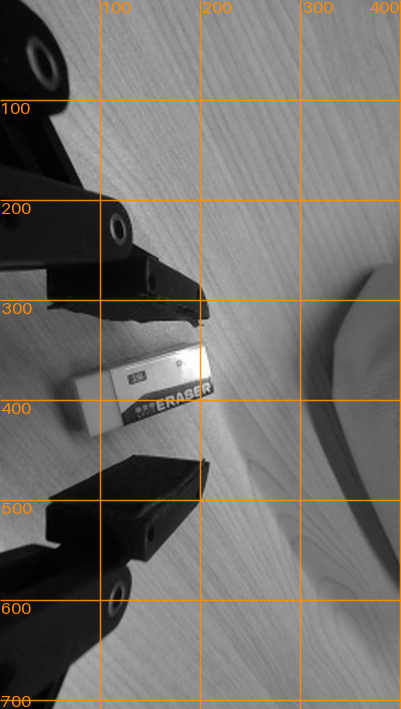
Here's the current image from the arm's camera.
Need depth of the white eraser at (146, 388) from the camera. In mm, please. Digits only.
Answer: 109
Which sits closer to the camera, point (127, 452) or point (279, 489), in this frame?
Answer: point (127, 452)
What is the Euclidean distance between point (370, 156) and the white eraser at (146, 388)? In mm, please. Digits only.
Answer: 164
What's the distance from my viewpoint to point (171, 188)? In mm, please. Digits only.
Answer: 125
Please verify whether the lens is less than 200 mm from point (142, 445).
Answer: Yes
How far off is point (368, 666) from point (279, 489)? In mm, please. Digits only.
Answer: 124
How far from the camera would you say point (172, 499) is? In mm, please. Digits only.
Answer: 78
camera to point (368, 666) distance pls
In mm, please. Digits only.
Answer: 189
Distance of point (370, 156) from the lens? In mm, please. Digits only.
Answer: 179
